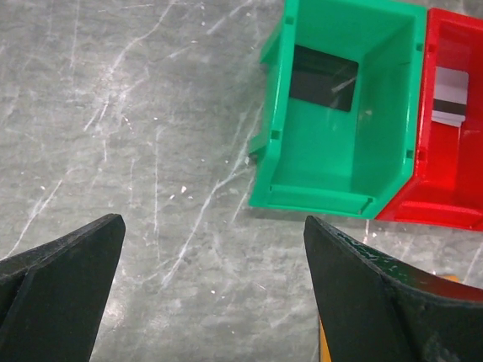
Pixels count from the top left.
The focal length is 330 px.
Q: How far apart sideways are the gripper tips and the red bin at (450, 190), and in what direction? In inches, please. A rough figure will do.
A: The lateral shift required before the jaws line up with the red bin at (450, 190) is 9 in to the right.
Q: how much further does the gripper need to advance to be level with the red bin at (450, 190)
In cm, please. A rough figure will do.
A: The forward offset of the red bin at (450, 190) from the gripper's fingertips along the tool axis is 14 cm.
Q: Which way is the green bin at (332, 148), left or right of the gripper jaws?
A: With respect to the fingers, the green bin at (332, 148) is located on the right.
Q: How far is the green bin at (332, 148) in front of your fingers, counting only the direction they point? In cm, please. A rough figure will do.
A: Along the gripper's pointing direction, the green bin at (332, 148) lies ahead of the fingertips by 16 cm.
